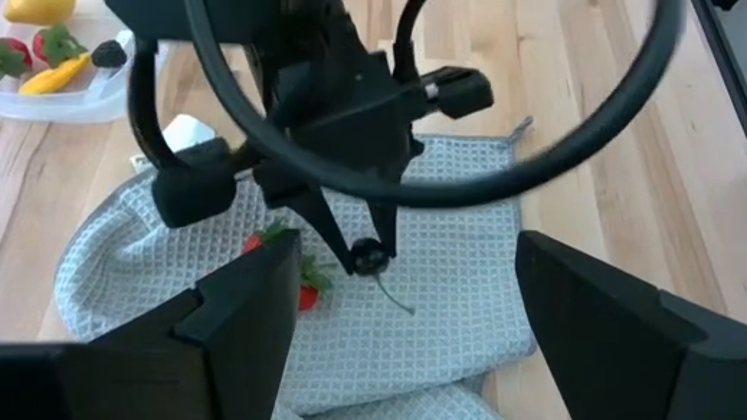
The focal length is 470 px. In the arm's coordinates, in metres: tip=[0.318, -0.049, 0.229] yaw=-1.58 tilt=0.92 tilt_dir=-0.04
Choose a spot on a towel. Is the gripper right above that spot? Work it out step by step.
Towel: at (464, 222)
Going straight down, the gripper lands at: (372, 381)
Offset right in the picture ≈ 0.069 m
Offset up in the picture ≈ 0.112 m
Picture right, in the arm's axes = (cos(yaw), sin(yaw)) = (cos(-1.58), sin(-1.58)) = (-0.009, -1.000)
Picture up, in the arm's axes = (-sin(yaw), cos(yaw)) = (1.000, -0.009)
Move = offset right × picture right + offset up × picture up = 0.069 × (-0.009, -1.000) + 0.112 × (1.000, -0.009) = (0.111, -0.070) m
Goal = tip + move = (0.318, -0.049) + (0.111, -0.070) = (0.429, -0.119) m
Distance to move = √(0.111² + (-0.070)²) = 0.131 m
Lined up (within 0.02 m)? 0.131 ≥ 0.02, so no
